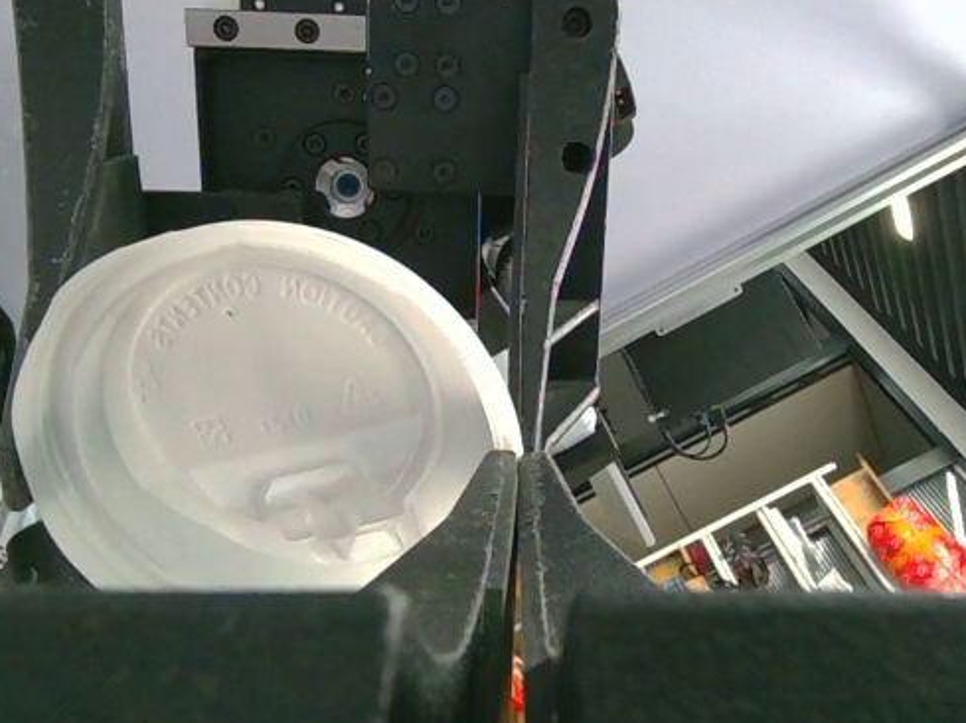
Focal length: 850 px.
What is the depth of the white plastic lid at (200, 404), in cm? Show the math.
Real size ≈ 8.9 cm
Endpoints: (12, 404), (510, 404)
Apparent size = 510 - 12 = 498 px
Depth = focal length * real size / apparent size = 850 * 8.9 / 498 = 15.2 cm
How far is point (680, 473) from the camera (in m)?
4.895
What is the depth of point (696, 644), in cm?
3.3
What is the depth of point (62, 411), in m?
0.152
